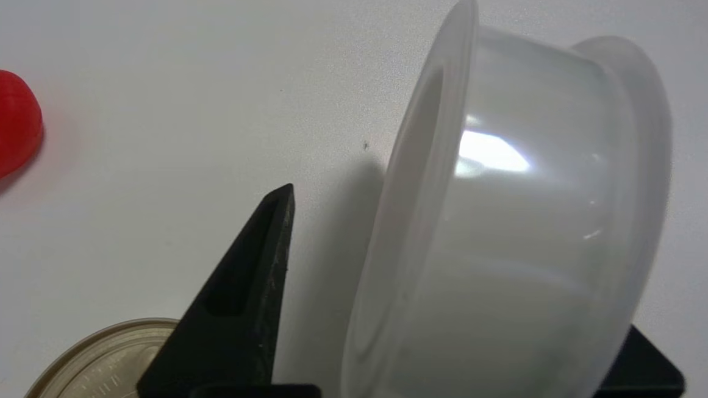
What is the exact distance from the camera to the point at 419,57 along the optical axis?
0.188 metres

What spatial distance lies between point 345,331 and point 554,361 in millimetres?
89

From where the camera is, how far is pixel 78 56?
0.172 meters

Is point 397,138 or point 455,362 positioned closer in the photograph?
point 455,362

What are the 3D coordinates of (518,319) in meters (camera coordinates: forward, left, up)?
(0.071, -0.030, -0.022)

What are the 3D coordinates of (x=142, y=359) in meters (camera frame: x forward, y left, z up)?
(0.107, 0.059, -0.045)

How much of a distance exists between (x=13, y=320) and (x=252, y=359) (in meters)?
0.127

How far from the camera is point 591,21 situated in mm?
204

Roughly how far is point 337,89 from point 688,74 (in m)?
0.178

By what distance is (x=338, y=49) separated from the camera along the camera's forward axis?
0.185m

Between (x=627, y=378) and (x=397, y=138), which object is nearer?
(x=627, y=378)

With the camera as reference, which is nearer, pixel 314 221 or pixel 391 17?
pixel 314 221

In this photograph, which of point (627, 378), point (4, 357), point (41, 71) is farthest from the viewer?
point (41, 71)

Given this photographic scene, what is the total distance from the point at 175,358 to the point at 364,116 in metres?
0.131

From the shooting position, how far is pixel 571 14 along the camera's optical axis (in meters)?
0.204

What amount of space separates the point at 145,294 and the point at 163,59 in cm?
10.3

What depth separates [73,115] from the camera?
16.4cm

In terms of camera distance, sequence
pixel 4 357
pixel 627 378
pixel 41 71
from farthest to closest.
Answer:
pixel 41 71, pixel 4 357, pixel 627 378

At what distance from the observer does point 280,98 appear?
0.175m

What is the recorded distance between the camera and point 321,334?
0.481 feet

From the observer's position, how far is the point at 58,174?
15.6 centimetres

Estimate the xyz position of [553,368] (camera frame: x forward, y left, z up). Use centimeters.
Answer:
(7.1, -3.7, -3.1)

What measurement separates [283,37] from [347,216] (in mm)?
91
